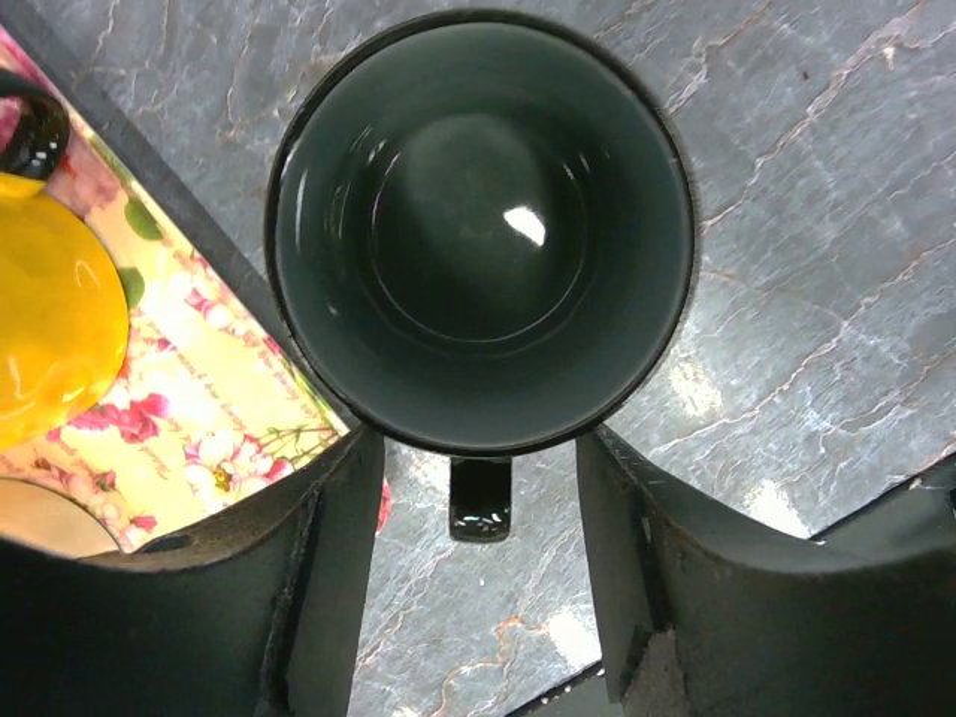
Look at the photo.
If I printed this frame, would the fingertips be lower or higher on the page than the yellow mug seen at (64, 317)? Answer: The fingertips are lower in the frame.
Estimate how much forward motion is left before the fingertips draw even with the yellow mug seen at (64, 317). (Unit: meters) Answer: 0.037 m or so.
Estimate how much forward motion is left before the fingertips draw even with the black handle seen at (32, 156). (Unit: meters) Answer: 0.076 m or so.
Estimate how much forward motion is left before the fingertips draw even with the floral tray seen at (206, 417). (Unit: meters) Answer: 0.039 m or so.
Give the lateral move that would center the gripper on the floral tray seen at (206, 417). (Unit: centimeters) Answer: Looks like 10.0 cm to the left.
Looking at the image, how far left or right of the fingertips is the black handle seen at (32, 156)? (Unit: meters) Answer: Looks like 0.133 m to the left.
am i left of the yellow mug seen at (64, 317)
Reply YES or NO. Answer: NO.
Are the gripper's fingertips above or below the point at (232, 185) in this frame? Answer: The gripper's fingertips appear below the point at (232, 185) in the frame.
